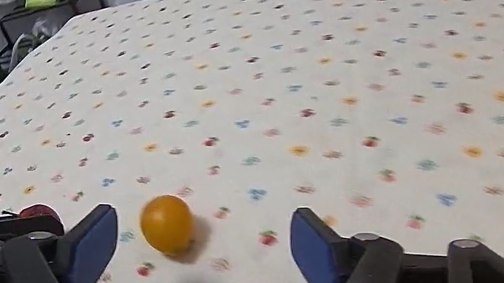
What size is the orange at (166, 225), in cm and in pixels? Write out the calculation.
Real span ≈ 2.7 cm
Endpoints: (166, 195), (166, 254)
Apparent span = 254 - 195 = 59 px
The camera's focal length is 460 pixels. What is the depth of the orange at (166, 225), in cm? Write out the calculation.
Depth = focal length * real span / apparent span = 460 * 2.7 / 59 = 21.1 cm
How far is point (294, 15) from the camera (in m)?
0.366
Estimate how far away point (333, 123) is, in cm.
24.5
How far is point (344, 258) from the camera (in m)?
0.094
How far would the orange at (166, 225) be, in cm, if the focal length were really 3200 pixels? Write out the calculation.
Depth = focal length * real span / apparent span = 3200 * 2.7 / 59 = 146.4 cm
